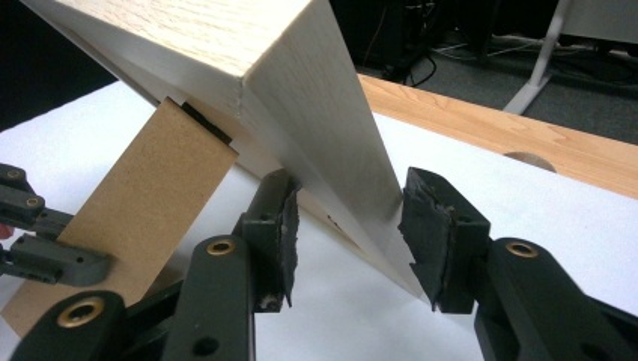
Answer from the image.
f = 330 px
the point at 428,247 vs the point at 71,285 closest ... The point at 428,247.
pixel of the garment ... Not in this picture.
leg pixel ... 151,196
